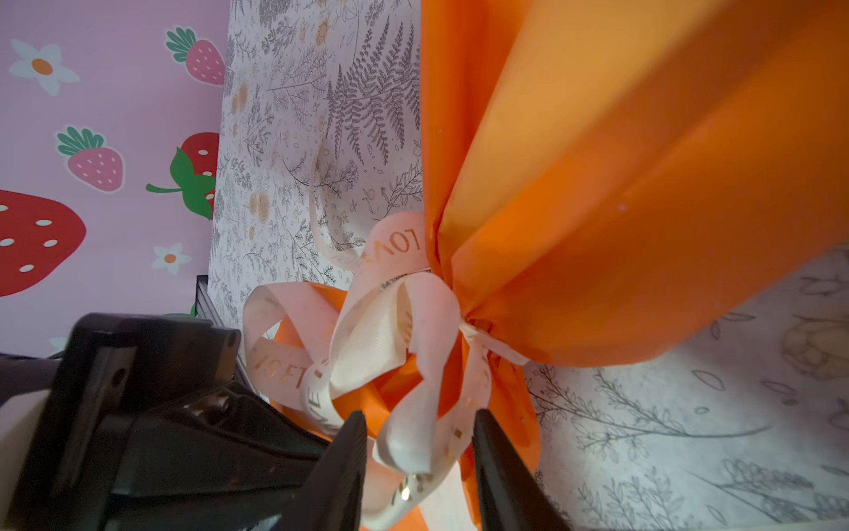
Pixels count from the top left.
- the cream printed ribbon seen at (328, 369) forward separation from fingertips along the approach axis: 2.4 centimeters
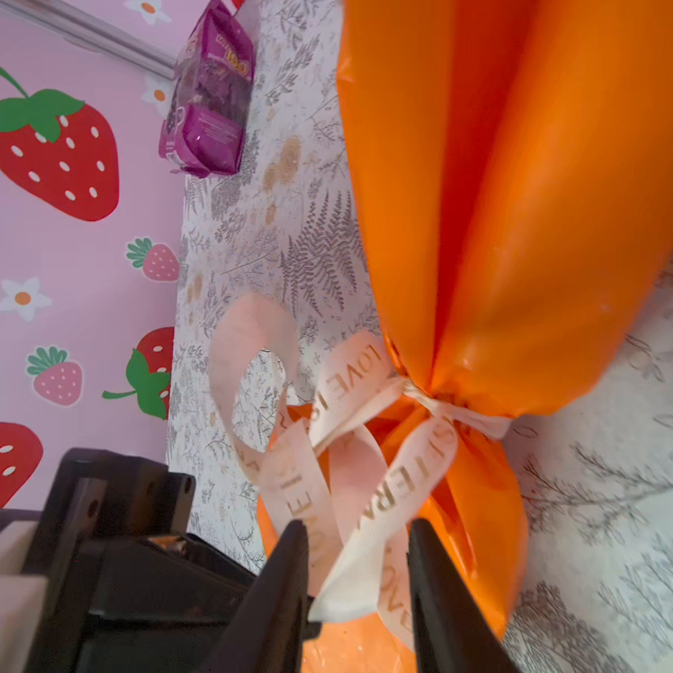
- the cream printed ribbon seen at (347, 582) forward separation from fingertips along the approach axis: 2.1 centimeters
